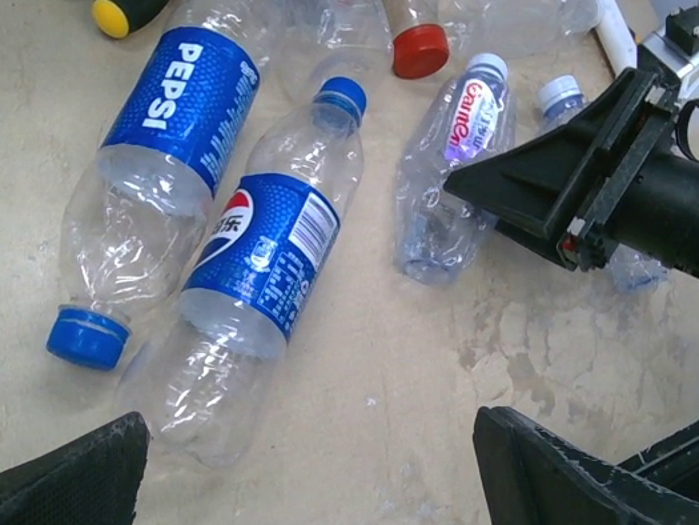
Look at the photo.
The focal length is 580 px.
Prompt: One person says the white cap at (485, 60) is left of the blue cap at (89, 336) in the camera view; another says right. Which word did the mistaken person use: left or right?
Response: left

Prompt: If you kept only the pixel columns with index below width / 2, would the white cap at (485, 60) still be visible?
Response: no

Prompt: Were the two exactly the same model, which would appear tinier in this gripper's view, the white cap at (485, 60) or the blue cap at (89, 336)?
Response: the white cap

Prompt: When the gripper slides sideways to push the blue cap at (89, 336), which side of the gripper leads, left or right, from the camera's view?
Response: left

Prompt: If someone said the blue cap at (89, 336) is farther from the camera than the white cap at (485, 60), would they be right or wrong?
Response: wrong

